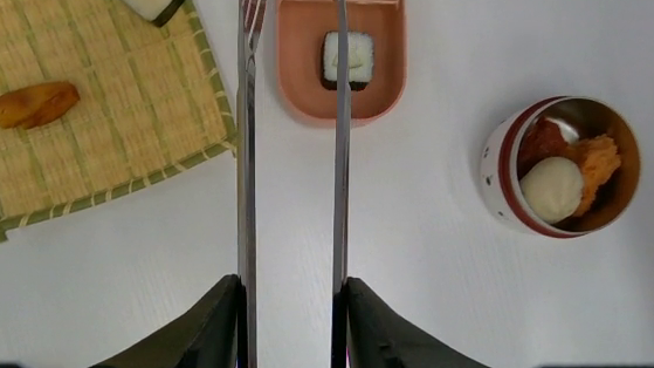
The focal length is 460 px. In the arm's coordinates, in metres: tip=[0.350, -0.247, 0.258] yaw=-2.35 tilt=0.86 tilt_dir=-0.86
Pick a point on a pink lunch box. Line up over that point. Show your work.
Pink lunch box: pixel (378, 74)
Spot straight below the gripper: (269, 250)
Gap right in the image ~ 0.091 m
Gap up in the image ~ 0.151 m
Image right, in the arm's axes = (cos(yaw), sin(yaw)) = (cos(-2.35), sin(-2.35)) = (-0.703, -0.711)
Image up, in the arm's axes = (-sin(yaw), cos(yaw)) = (0.711, -0.703)
Move = gap right * image right + gap up * image up = 0.091 * (-0.703, -0.711) + 0.151 * (0.711, -0.703) = (0.043, -0.171) m
New position = tip + move = (0.350, -0.247) + (0.043, -0.171) = (0.393, -0.418) m
Length of the move = sqrt(0.043**2 + (-0.171)**2) = 0.176 m
Already lined up (within 0.02 m)? 0.176 >= 0.02, so no
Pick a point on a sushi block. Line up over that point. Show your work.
Sushi block: pixel (359, 48)
Spot straight below the gripper: (269, 250)
Gap right in the image ~ 0.068 m
Gap up in the image ~ 0.164 m
Image right, in the arm's axes = (cos(yaw), sin(yaw)) = (cos(-2.35), sin(-2.35)) = (-0.703, -0.711)
Image up, in the arm's axes = (-sin(yaw), cos(yaw)) = (0.711, -0.703)
Move = gap right * image right + gap up * image up = 0.068 * (-0.703, -0.711) + 0.164 * (0.711, -0.703) = (0.069, -0.164) m
New position = tip + move = (0.350, -0.247) + (0.069, -0.164) = (0.419, -0.411) m
Length of the move = sqrt(0.069**2 + (-0.164)**2) = 0.178 m
Already lined up (within 0.02 m)? 0.178 >= 0.02, so no
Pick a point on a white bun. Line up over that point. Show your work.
White bun: pixel (553, 190)
Spot straight below the gripper: (269, 250)
Gap right in the image ~ 0.217 m
Gap up in the image ~ 0.052 m
Image right, in the arm's axes = (cos(yaw), sin(yaw)) = (cos(-2.35), sin(-2.35)) = (-0.703, -0.711)
Image up, in the arm's axes = (-sin(yaw), cos(yaw)) = (0.711, -0.703)
Move = gap right * image right + gap up * image up = 0.217 * (-0.703, -0.711) + 0.052 * (0.711, -0.703) = (-0.116, -0.191) m
New position = tip + move = (0.350, -0.247) + (-0.116, -0.191) = (0.234, -0.438) m
Length of the move = sqrt((-0.116)**2 + (-0.191)**2) = 0.223 m
Already lined up (within 0.02 m)? 0.223 >= 0.02, so no
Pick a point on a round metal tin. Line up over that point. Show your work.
Round metal tin: pixel (496, 181)
Spot straight below the gripper: (269, 250)
Gap right in the image ~ 0.181 m
Gap up in the image ~ 0.060 m
Image right, in the arm's axes = (cos(yaw), sin(yaw)) = (cos(-2.35), sin(-2.35)) = (-0.703, -0.711)
Image up, in the arm's axes = (-sin(yaw), cos(yaw)) = (0.711, -0.703)
Move = gap right * image right + gap up * image up = 0.181 * (-0.703, -0.711) + 0.060 * (0.711, -0.703) = (-0.085, -0.171) m
New position = tip + move = (0.350, -0.247) + (-0.085, -0.171) = (0.265, -0.418) m
Length of the move = sqrt((-0.085)**2 + (-0.171)**2) = 0.191 m
Already lined up (within 0.02 m)? 0.191 >= 0.02, so no
